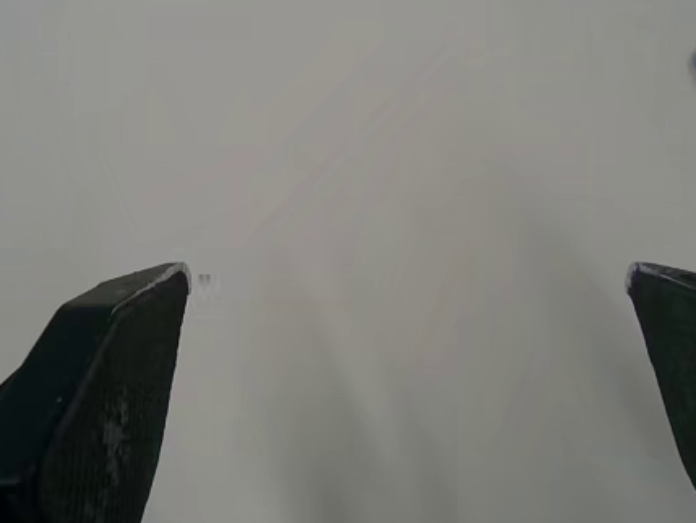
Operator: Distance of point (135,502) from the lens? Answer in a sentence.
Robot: Point (135,502) sits about 7.8 cm away.
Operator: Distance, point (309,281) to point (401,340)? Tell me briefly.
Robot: Straight line: 3.4 cm.
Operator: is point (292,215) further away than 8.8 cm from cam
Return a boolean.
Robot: true
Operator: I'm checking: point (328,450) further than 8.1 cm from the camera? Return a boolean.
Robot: true
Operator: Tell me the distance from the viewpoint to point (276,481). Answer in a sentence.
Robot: It's about 17.0 cm away.
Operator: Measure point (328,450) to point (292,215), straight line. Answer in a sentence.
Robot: The distance is about 7.4 cm.
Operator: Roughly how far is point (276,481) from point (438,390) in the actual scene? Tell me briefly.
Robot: About 4.9 cm.
